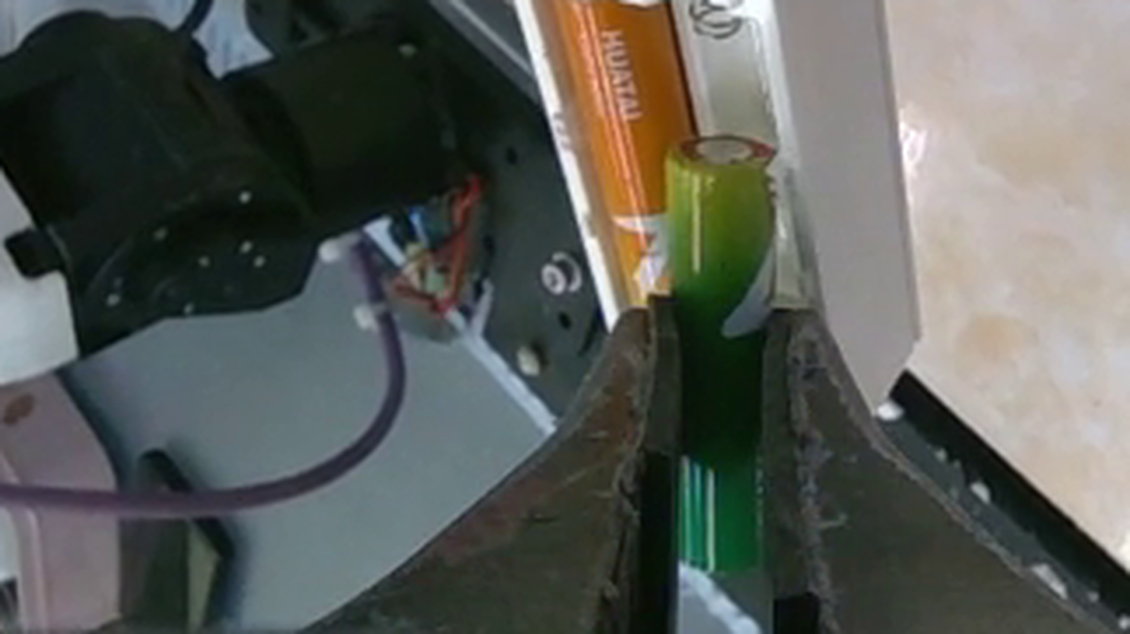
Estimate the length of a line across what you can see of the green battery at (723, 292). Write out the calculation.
Physical span ≈ 3.9 cm
Endpoints: (717, 137), (735, 567)
Apparent span = √((735 − 717)² + (567 − 137)²) = 430 px
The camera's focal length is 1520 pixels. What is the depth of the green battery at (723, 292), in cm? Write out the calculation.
Distance from the camera = focal length × physical span ÷ apparent span = 1520 × 3.9 ÷ 430 = 13.8 cm
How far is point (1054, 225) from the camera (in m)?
0.366
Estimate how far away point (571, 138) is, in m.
0.149
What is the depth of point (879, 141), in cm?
14.8
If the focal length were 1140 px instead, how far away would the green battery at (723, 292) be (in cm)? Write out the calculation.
Distance from the camera = focal length × physical span ÷ apparent span = 1140 × 3.9 ÷ 430 = 10.3 cm
